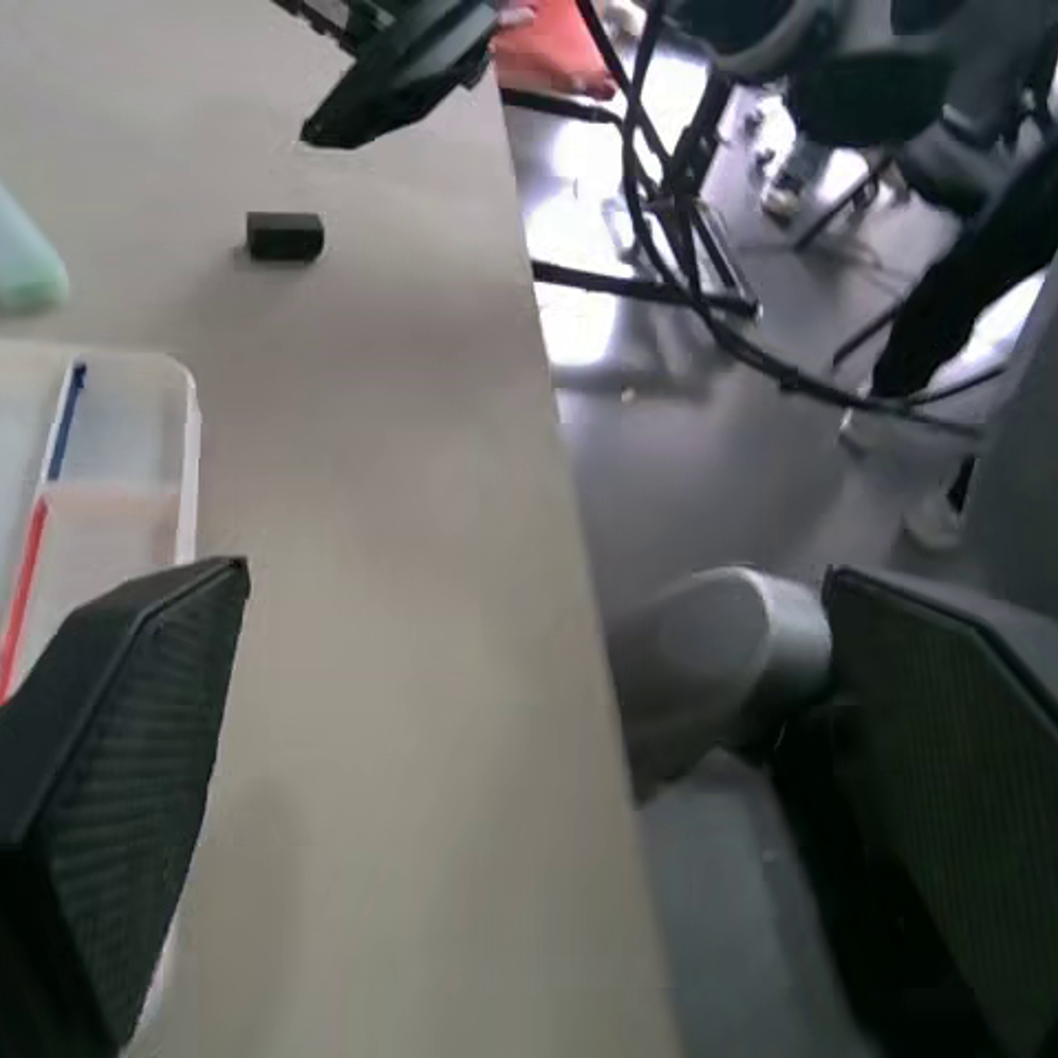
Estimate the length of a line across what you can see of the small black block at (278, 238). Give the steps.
True span ~ 3.1 cm
Edge pixels: (245, 238), (325, 238)
Span in pixels = 325 - 245 = 80 px
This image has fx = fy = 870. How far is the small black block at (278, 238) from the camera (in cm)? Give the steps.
Depth = focal length * true span / span in pixels = 870 * 3.1 / 80 = 33.7 cm
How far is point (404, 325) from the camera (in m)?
0.336
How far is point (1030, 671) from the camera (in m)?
0.069
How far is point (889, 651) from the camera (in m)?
0.089
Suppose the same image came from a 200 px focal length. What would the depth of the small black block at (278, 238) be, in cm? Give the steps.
Depth = focal length * true span / span in pixels = 200 * 3.1 / 80 = 7.8 cm
